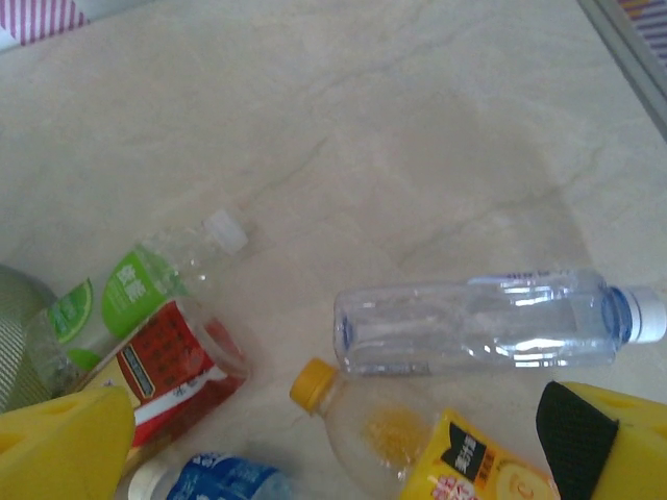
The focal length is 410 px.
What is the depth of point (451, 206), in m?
0.31
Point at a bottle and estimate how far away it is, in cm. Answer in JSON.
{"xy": [532, 320], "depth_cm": 23.0}
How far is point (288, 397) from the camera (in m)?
0.28
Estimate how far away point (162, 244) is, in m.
0.29
